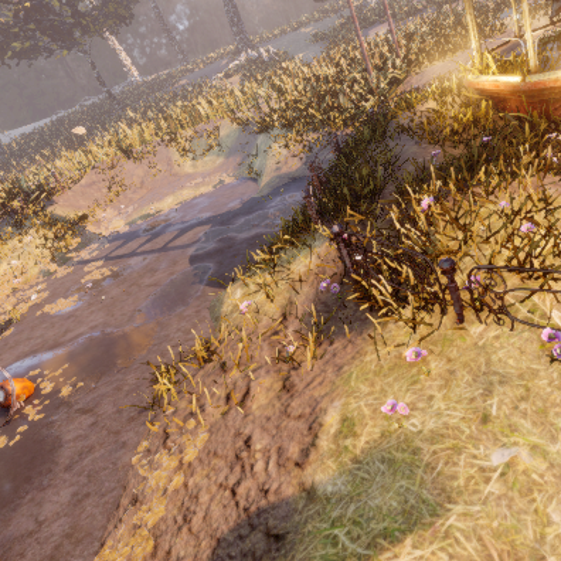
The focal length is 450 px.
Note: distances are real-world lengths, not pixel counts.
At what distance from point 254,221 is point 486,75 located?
6524 mm

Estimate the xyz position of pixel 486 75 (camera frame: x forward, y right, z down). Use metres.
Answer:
(8.20, 4.06, -4.04)

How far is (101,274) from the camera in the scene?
13.1 meters

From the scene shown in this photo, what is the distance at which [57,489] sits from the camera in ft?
19.8

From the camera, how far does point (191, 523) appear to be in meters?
4.53

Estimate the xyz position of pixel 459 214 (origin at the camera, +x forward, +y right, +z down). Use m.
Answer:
(5.67, 2.38, -0.88)

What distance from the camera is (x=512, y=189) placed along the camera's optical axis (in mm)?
5558

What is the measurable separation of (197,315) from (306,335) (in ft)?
9.34

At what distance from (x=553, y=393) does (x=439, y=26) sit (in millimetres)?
20159

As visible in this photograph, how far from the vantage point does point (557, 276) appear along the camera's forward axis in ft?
14.0

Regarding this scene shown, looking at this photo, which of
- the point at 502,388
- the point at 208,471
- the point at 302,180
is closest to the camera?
the point at 502,388

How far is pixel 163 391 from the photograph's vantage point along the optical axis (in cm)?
667

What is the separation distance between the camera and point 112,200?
63.9 feet

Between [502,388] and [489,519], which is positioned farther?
[502,388]

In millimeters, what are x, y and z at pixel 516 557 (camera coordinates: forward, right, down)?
(2714, 1451, 1684)

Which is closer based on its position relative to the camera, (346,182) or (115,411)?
(115,411)

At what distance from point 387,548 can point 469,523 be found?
589 millimetres

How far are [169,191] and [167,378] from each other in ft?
40.8

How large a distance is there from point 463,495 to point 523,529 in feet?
1.43

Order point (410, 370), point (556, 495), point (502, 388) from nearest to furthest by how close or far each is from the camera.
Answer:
1. point (556, 495)
2. point (502, 388)
3. point (410, 370)

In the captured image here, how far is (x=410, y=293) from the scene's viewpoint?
492 centimetres

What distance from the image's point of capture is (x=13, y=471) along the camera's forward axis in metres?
6.74

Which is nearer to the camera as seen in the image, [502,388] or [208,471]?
[502,388]
